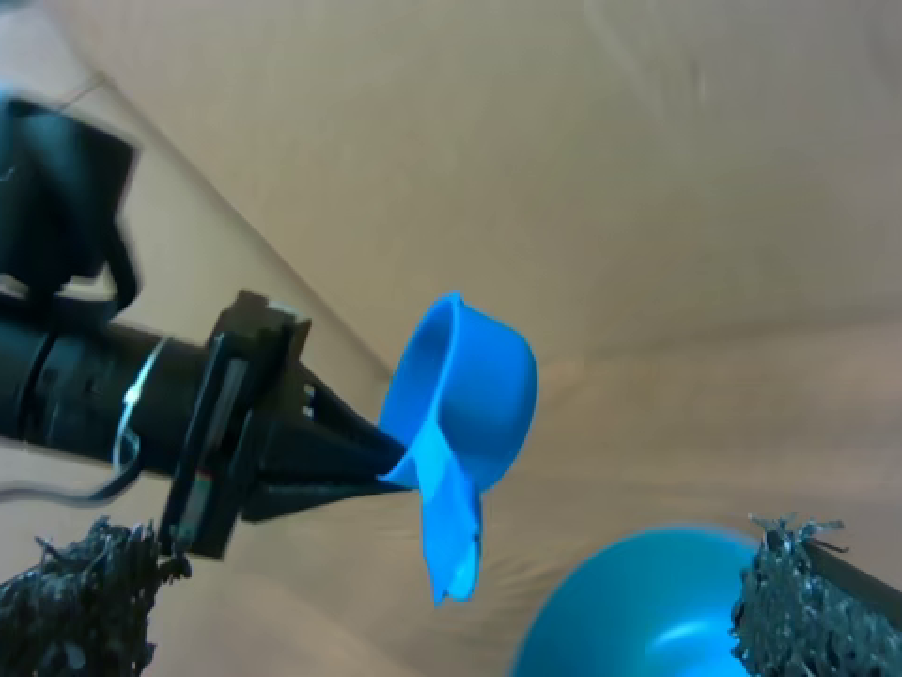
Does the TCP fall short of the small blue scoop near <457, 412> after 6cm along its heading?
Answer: yes
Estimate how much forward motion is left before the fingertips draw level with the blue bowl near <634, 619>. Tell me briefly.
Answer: 17.6cm.
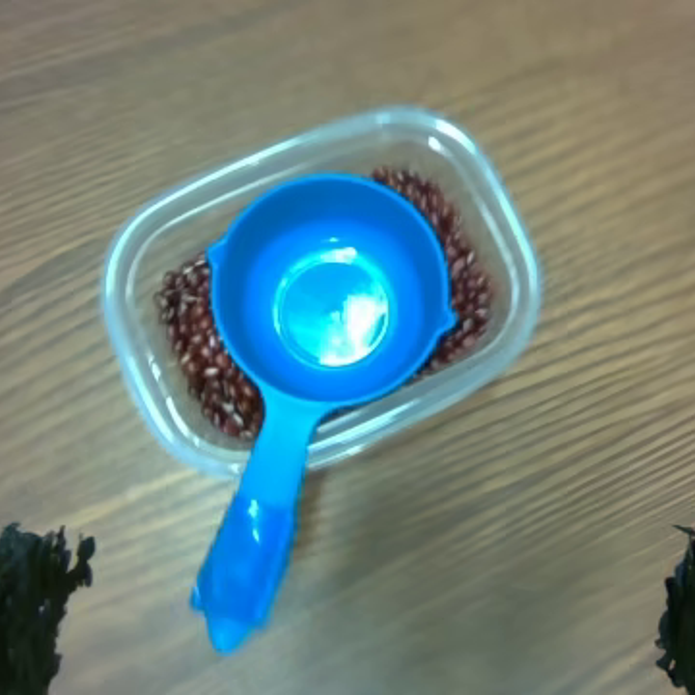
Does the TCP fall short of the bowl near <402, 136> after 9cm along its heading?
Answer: yes
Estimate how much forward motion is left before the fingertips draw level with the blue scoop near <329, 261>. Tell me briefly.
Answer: 19.3cm.
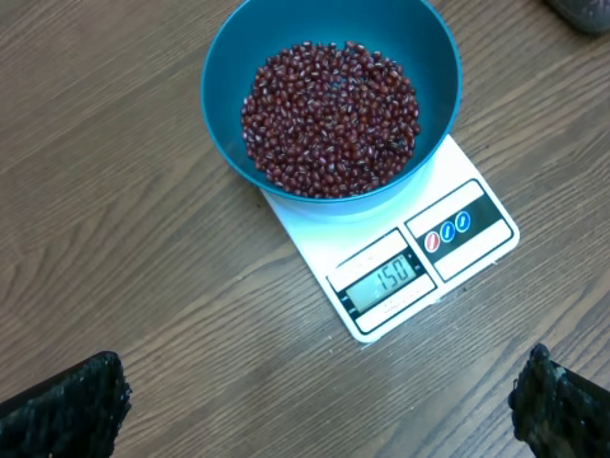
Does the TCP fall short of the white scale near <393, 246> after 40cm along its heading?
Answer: no
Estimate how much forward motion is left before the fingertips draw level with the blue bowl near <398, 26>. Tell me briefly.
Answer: 26.2cm.
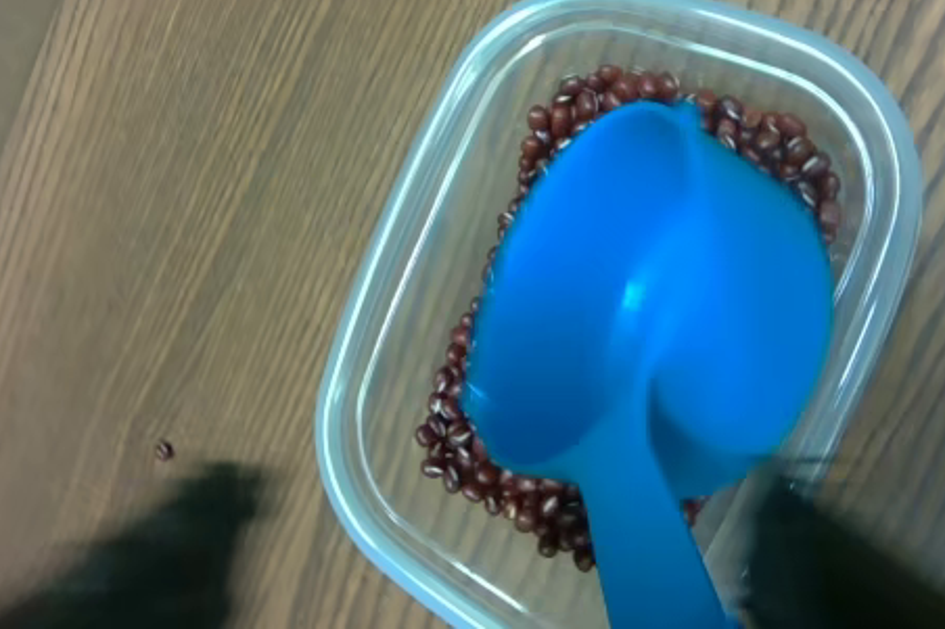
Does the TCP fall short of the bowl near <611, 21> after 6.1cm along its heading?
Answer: yes
